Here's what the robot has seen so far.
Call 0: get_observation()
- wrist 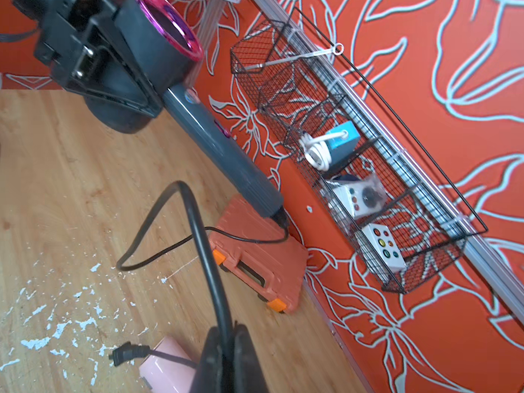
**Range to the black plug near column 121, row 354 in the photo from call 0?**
0.42 m

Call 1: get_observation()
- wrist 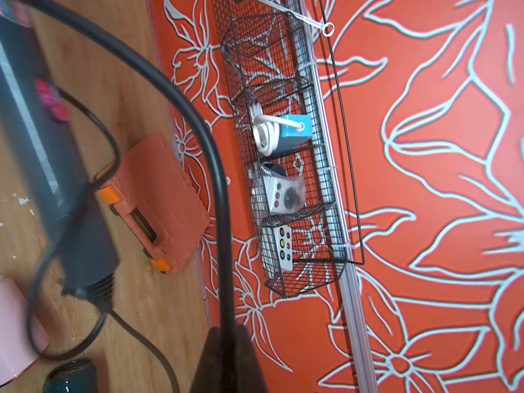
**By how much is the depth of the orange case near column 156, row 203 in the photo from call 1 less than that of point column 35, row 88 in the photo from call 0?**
0.09 m

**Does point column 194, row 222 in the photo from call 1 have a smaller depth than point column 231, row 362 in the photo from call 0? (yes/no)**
no

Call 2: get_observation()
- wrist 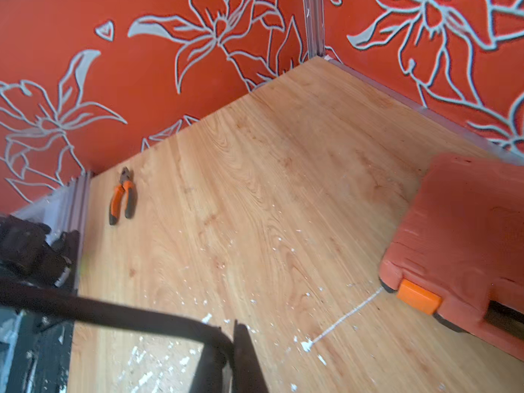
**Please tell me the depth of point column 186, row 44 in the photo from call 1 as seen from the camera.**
0.66 m

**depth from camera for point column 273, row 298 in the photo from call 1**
0.67 m

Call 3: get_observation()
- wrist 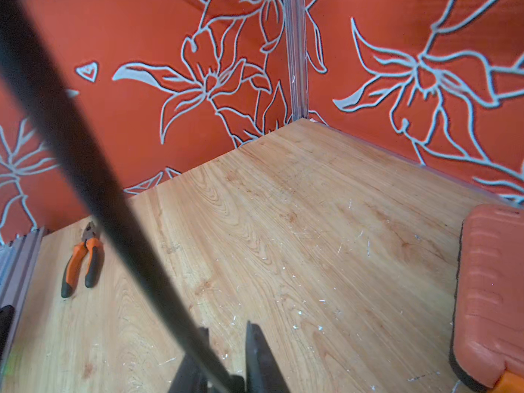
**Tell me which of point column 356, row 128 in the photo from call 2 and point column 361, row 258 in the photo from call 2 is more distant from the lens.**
point column 356, row 128 in the photo from call 2

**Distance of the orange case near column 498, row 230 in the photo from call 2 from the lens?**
0.30 m

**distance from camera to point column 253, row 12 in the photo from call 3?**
0.60 m

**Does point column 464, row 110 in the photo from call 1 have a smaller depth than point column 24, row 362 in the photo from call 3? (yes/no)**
no

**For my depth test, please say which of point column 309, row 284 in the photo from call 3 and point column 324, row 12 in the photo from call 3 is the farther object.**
point column 324, row 12 in the photo from call 3

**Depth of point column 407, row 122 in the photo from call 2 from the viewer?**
0.54 m

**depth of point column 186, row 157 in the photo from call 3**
0.67 m

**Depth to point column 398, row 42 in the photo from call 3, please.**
0.47 m

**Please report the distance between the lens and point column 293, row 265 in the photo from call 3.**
0.41 m

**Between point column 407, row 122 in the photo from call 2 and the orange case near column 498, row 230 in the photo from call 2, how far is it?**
0.30 m

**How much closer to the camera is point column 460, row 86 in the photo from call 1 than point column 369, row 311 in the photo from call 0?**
0.22 m

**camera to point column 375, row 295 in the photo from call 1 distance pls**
0.57 m

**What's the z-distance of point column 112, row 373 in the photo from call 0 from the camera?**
0.40 m

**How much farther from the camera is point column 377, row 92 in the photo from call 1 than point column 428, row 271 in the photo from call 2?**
0.22 m

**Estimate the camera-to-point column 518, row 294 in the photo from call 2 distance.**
0.26 m

